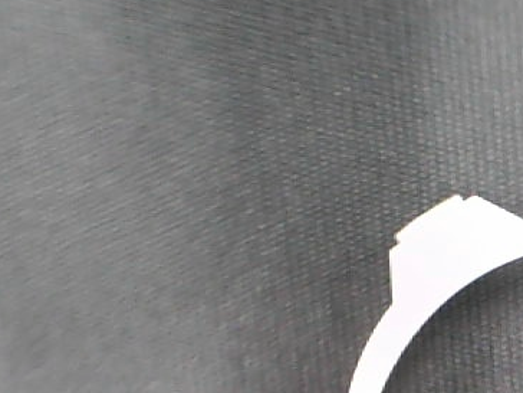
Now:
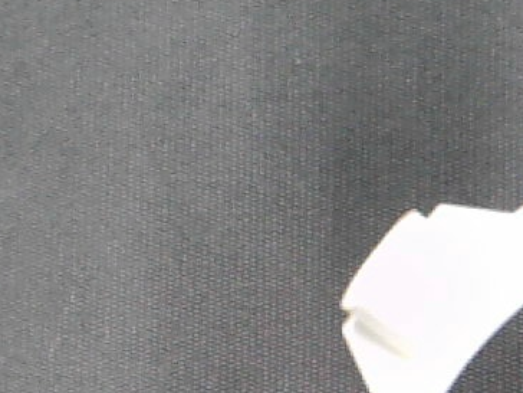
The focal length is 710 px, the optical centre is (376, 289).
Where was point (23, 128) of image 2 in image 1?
out of view
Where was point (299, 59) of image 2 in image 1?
out of view
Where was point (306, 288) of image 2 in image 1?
[106, 197]
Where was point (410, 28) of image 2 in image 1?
out of view
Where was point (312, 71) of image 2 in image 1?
out of view
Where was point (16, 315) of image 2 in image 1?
out of view
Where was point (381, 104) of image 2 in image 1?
out of view
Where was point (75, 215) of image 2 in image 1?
out of view
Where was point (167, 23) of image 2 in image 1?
out of view
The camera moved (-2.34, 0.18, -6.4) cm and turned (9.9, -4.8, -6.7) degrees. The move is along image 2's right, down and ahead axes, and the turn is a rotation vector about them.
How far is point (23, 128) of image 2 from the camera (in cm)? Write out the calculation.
In image 1: out of view, so can't triangulate
Depth by eye ≈ 24.4 cm
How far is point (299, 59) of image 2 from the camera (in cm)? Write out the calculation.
In image 1: out of view, so can't triangulate
Depth by eye ≈ 23.7 cm
